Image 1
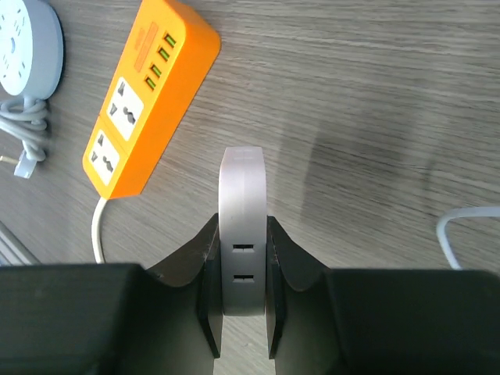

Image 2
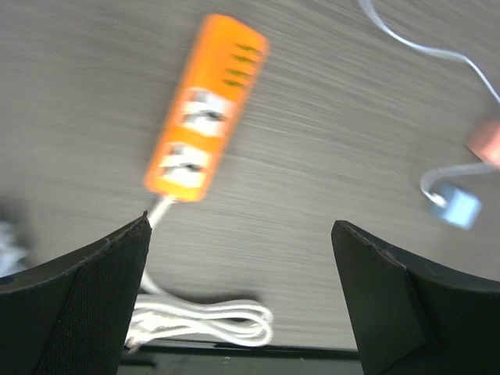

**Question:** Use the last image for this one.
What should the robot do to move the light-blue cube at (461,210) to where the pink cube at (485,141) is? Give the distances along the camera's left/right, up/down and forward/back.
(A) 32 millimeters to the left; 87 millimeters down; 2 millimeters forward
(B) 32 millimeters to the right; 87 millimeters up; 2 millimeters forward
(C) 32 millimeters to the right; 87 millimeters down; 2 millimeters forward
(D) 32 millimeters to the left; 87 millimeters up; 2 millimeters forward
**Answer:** (B)

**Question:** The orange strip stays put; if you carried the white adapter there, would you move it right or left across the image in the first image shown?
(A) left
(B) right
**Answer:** (B)

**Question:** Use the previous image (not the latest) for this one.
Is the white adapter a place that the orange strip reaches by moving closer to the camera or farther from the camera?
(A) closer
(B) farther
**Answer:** (B)

